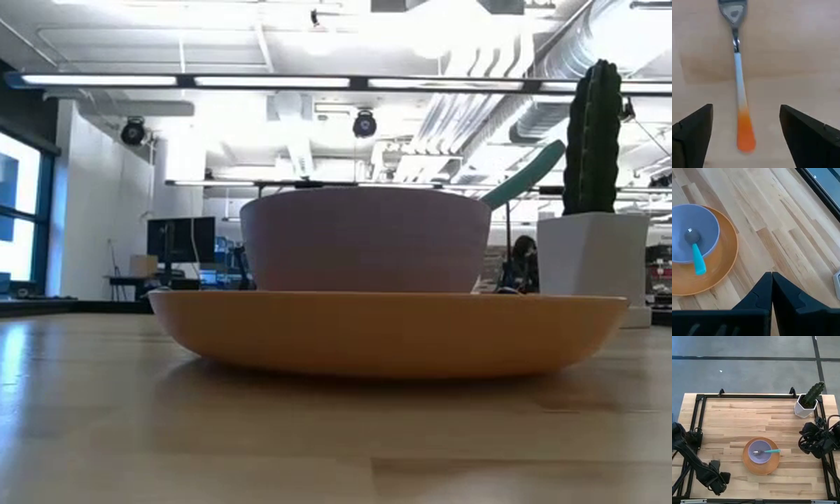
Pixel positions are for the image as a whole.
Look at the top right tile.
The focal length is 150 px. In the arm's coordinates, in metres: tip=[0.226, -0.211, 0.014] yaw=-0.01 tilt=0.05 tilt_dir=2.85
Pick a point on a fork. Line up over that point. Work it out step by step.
Fork: pixel (738, 80)
Spot straight below the gripper: (747, 93)
Error right in the picture: about -0.009 m
Error up in the picture: about 0.014 m
Picture right, in the arm's axes = (cos(yaw), sin(yaw)) = (cos(-0.01), sin(-0.01)) = (1.000, -0.010)
Picture up, in the arm's axes = (-sin(yaw), cos(yaw)) = (0.010, 1.000)
Move = error right * picture right + error up * picture up = -0.009 * (1.000, -0.010) + 0.014 * (0.010, 1.000) = (-0.009, 0.014) m
New position = tip + move = (0.226, -0.211) + (-0.009, 0.014) = (0.217, -0.197) m
Length of the move = sqrt((-0.009)^2 + 0.014^2) = 0.017 m
Lined up to begin with (within 0.02 m)? 0.017 < 0.02, so yes
